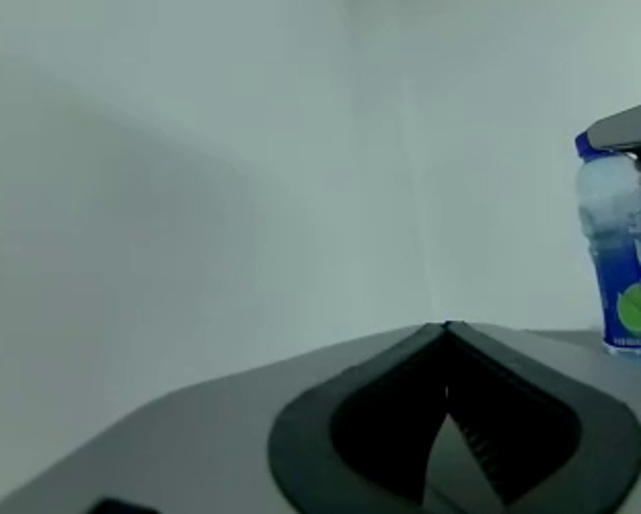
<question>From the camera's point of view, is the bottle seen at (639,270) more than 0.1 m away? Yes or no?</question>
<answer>Yes</answer>
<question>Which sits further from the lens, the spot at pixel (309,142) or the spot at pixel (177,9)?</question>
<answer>The spot at pixel (309,142)</answer>
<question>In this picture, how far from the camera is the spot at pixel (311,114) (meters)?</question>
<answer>0.598 m</answer>
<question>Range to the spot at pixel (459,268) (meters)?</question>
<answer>0.705 m</answer>
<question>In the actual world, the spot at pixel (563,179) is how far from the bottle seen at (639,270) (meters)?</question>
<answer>0.577 m</answer>
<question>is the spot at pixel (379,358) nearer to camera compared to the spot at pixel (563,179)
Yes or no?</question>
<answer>Yes</answer>
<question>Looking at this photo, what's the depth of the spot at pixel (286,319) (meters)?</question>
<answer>0.490 m</answer>
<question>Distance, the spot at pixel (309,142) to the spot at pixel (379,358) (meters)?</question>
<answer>0.548 m</answer>
